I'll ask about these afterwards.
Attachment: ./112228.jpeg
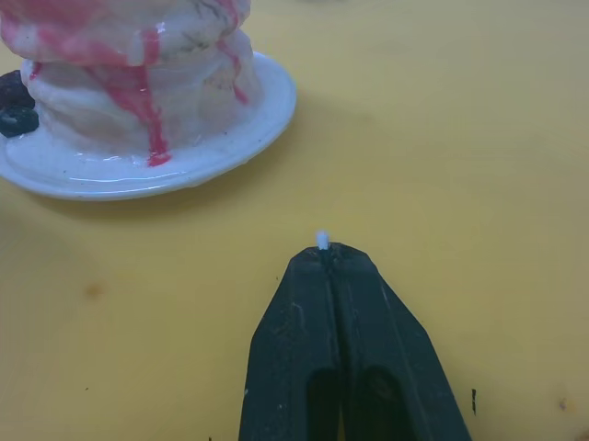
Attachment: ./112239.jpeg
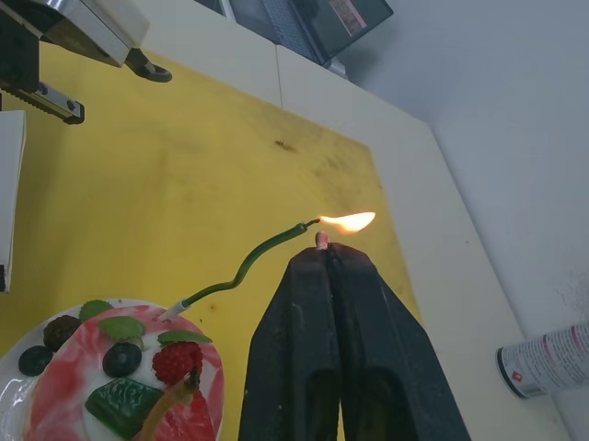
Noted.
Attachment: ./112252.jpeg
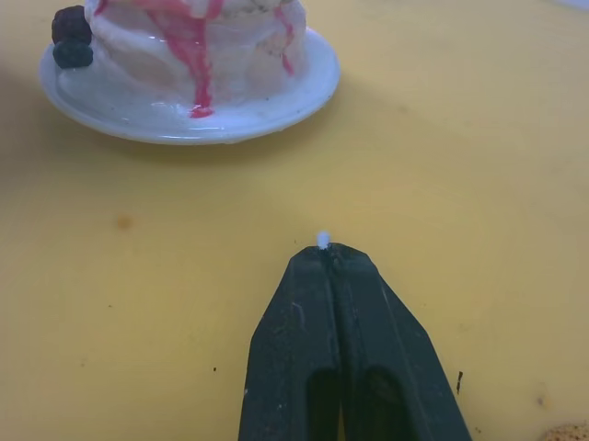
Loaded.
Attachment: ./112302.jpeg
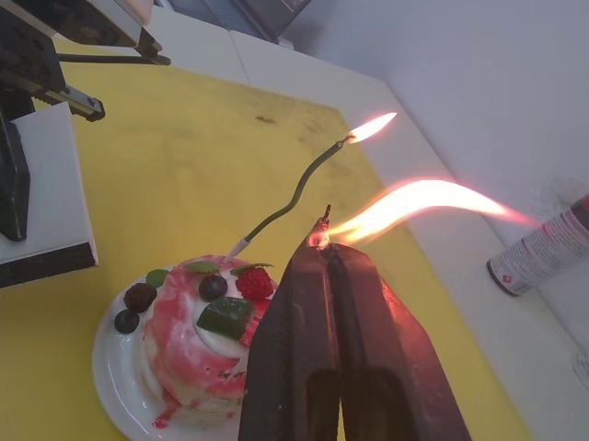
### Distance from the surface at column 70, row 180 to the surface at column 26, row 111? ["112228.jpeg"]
3.8cm.

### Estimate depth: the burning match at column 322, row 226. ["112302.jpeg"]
11.8cm.

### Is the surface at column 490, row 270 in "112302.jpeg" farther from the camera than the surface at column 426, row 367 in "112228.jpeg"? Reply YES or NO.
YES.

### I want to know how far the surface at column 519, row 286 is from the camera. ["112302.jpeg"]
50.9cm.

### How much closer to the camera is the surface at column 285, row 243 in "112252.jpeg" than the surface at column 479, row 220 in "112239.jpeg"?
56.5cm.

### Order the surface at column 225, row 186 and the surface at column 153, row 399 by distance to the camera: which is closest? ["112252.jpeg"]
The surface at column 153, row 399.

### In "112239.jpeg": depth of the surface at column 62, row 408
14.5cm.

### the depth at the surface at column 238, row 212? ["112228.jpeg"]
13.2cm.

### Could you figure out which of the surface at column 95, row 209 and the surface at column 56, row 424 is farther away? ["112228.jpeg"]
The surface at column 95, row 209.

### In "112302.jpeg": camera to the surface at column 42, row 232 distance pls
16.0cm.

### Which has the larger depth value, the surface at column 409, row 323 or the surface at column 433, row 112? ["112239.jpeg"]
The surface at column 433, row 112.

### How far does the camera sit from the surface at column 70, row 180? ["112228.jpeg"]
12.2cm.

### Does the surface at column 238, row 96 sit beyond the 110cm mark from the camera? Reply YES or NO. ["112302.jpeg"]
NO.

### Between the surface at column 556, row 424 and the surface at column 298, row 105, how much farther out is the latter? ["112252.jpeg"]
5.4cm.

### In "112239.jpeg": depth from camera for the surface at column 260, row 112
46.9cm.

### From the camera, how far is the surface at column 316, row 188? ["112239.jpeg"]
44.0cm.

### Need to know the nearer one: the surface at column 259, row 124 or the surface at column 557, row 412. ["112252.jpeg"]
The surface at column 557, row 412.

